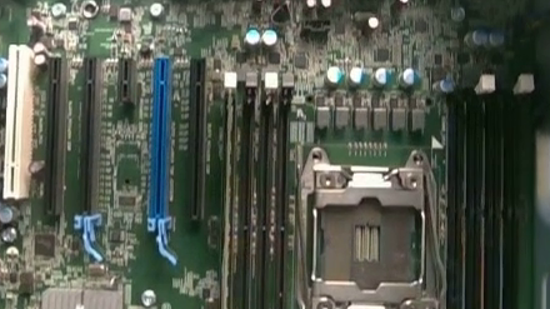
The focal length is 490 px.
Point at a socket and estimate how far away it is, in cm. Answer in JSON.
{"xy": [365, 242], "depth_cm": 27.4}
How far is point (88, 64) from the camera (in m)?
0.28
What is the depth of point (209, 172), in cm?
28.3
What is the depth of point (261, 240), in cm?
27.7
